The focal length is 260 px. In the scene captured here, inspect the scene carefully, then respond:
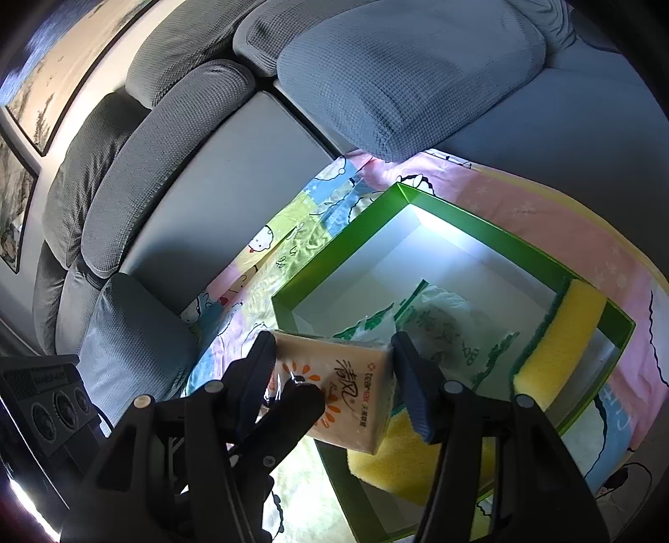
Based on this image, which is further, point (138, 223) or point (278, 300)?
point (138, 223)

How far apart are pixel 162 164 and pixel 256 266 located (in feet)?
1.122

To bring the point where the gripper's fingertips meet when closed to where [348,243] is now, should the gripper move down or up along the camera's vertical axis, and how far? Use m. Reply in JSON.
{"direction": "up", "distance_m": 0.068}

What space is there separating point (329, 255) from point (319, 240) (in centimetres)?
17.4

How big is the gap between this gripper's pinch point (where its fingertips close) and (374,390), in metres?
0.038

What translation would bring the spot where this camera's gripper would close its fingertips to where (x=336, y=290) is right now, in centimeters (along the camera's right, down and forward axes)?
(0.1, -1.5, 17.5)

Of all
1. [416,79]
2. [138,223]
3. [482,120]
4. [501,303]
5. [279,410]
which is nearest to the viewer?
[279,410]

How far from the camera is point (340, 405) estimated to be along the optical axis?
101 millimetres

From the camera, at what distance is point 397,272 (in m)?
0.282

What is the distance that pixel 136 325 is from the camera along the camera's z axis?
1.511 ft

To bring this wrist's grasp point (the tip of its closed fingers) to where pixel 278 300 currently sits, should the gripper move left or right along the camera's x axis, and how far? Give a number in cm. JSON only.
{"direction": "left", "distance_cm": 6.5}

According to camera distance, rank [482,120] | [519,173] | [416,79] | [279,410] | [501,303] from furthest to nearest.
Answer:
[482,120], [416,79], [519,173], [501,303], [279,410]

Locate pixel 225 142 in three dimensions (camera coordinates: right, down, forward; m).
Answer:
(-0.254, -0.302, 0.503)

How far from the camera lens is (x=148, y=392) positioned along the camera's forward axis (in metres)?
0.447

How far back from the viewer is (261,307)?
457 mm

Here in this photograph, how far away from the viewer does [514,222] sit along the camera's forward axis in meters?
0.221

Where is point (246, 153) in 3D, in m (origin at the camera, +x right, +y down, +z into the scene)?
(-0.205, -0.272, 0.521)

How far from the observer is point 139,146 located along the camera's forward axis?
0.423 meters

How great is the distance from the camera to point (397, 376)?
0.101 m

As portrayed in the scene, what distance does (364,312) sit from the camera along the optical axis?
27.8cm

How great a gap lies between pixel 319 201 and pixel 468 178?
325 mm

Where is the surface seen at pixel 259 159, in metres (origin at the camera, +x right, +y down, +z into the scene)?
(-0.173, -0.258, 0.530)

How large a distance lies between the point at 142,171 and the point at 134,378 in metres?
0.494

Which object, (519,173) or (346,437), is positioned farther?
(519,173)

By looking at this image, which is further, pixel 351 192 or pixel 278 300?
pixel 351 192

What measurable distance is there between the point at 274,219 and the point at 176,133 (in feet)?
1.043
